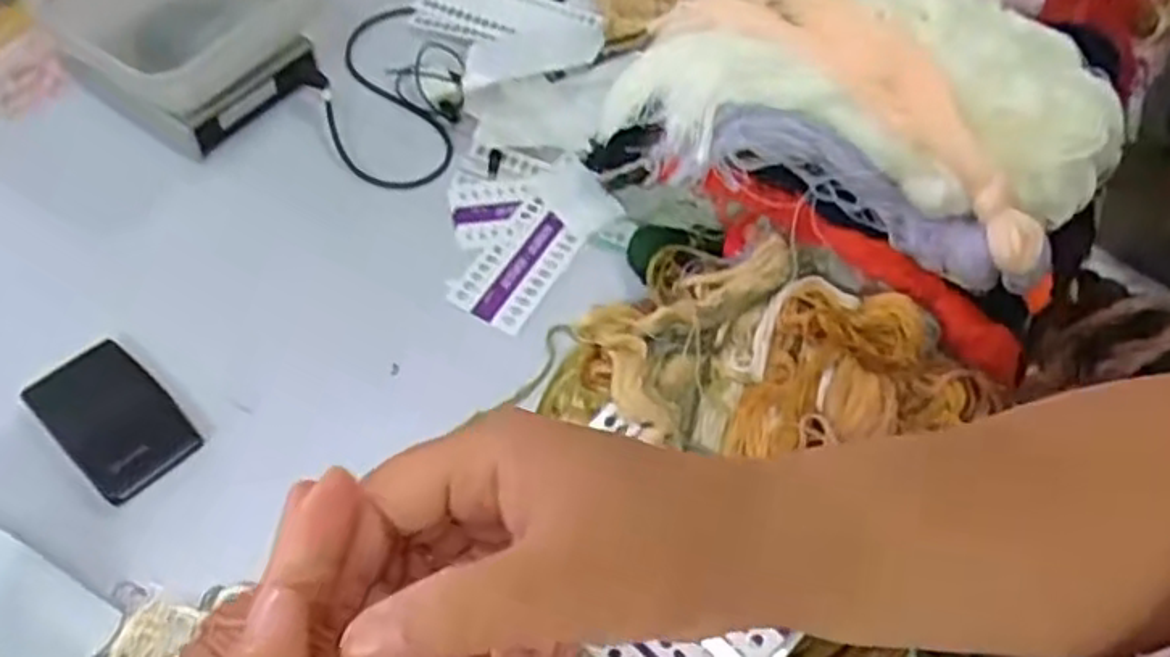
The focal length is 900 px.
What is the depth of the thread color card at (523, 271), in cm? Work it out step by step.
Endpoints: (554, 212), (474, 317)
True size ≈ 13.7 cm
Size in pixels = √((554 − 474)² + (317 − 212)²) = 132 px
Distance = focal length × true size ÷ size in pixels = 900 × 13.7 ÷ 132 = 93.4 cm
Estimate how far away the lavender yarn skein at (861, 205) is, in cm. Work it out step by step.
Endpoints: (712, 126), (996, 269)
True size ≈ 30.2 cm
Size in pixels = √((996 − 712)² + (269 − 126)²) = 318 px
Distance = focal length × true size ÷ size in pixels = 900 × 30.2 ÷ 318 = 85.5 cm
